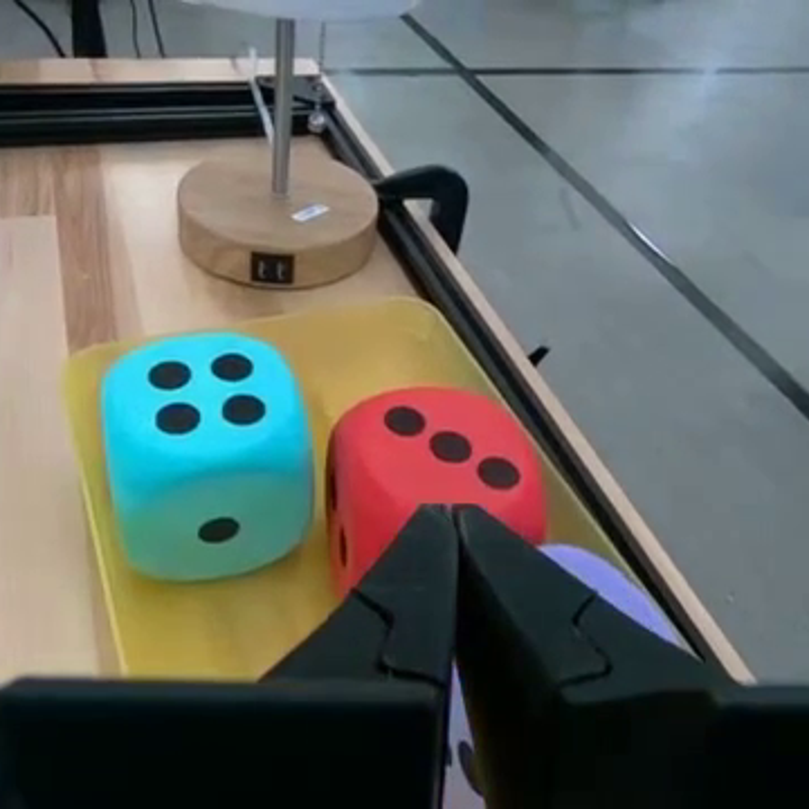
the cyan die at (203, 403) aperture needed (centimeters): 7.8
